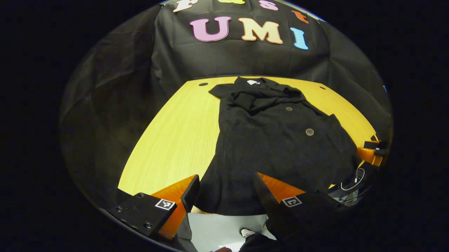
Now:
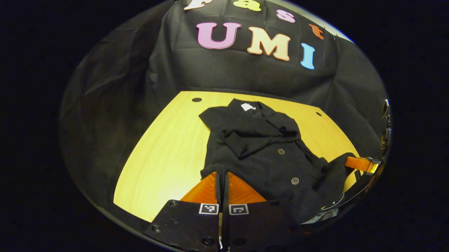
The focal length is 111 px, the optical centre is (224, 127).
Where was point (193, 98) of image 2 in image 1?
[200, 84]
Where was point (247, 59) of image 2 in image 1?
[244, 46]
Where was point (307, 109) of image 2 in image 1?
[311, 84]
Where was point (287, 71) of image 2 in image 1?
[284, 53]
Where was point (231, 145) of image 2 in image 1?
[240, 104]
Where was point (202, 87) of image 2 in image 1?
[207, 76]
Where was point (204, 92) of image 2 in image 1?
[209, 79]
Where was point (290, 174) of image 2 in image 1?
[303, 126]
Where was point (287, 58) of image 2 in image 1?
[281, 42]
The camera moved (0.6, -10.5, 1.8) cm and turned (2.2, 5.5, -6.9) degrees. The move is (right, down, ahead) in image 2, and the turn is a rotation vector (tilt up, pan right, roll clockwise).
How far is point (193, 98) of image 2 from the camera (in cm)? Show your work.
Same point in image 1: (200, 84)
Lens distortion: too large to triangulate
Estimated depth: about 55.7 cm
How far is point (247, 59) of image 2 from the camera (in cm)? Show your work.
Same point in image 1: (244, 46)
Lens distortion: too large to triangulate
Estimated depth: about 61.9 cm
